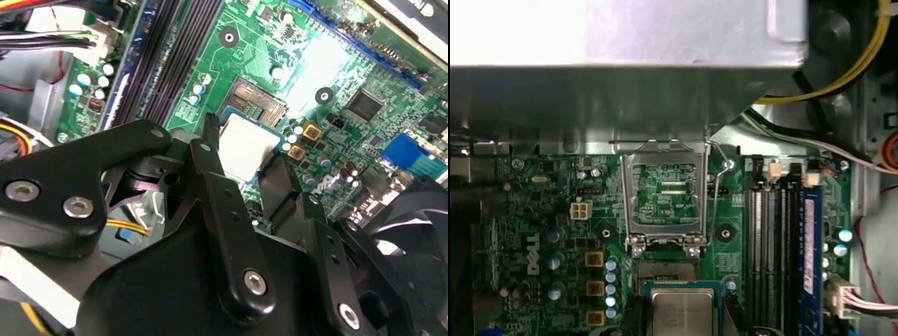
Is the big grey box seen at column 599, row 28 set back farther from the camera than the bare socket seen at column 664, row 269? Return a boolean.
False
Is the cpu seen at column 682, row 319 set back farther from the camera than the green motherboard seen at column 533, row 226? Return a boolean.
False
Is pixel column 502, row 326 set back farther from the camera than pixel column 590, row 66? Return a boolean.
True
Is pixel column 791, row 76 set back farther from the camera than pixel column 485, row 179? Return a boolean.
True
